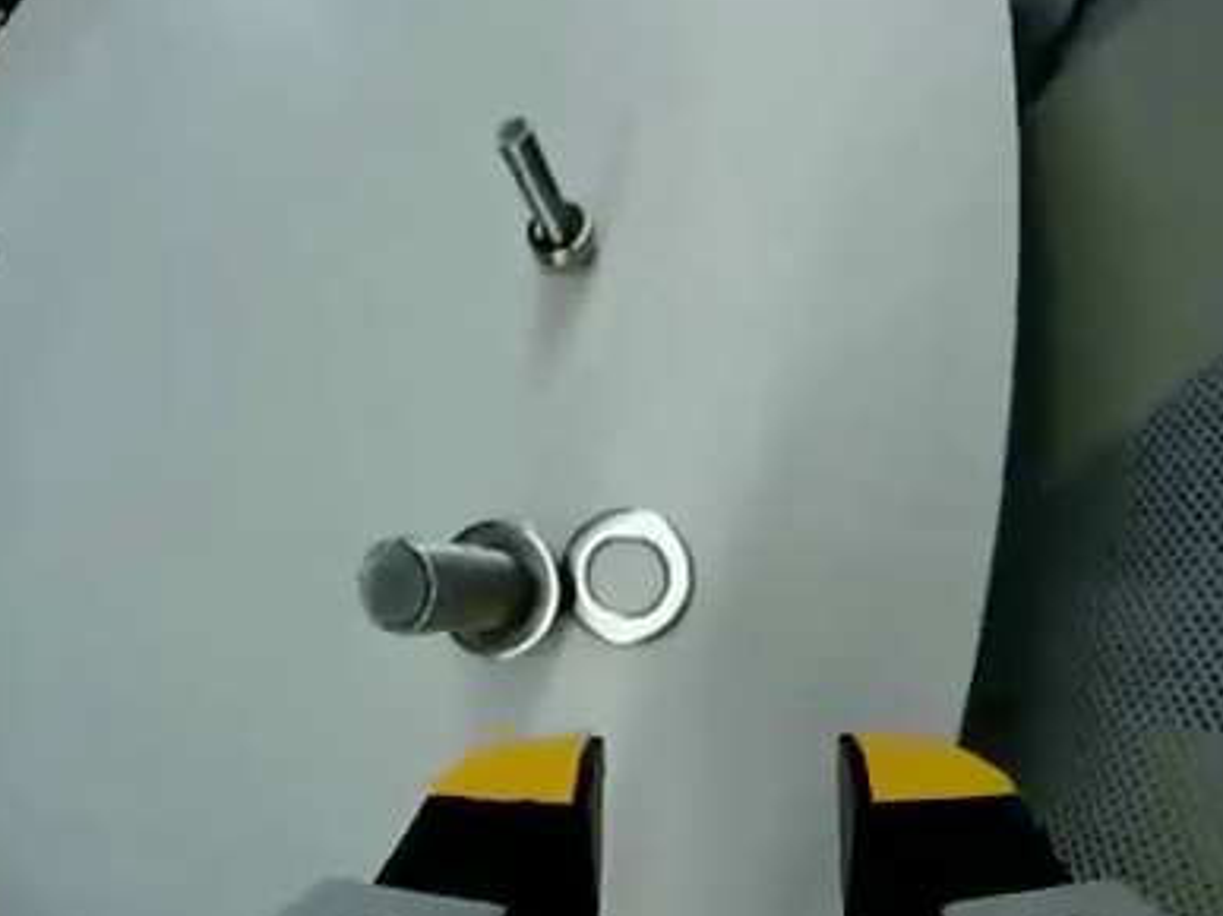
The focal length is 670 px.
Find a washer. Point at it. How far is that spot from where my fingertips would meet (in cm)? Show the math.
Where the fingertips would meet: at (696, 703), depth ~ 12.4 cm
Washer: at (643, 525), depth ~ 18.7 cm
Ahead = object depth - fingertip depth = 18.7 - 12.4 = 6.3 cm
Right of the fingertips ~ -1.6 cm
Down from the fingertips ~ -2.8 cm
Distance = sqrt(ahead**2 + right**2 + down**2) = sqrt(6.3**2 + (-1.6)**2 + (-2.8)**2) = 7.1 cm
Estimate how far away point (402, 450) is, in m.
0.196
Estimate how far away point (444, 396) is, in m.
0.199
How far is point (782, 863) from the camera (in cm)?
16.5
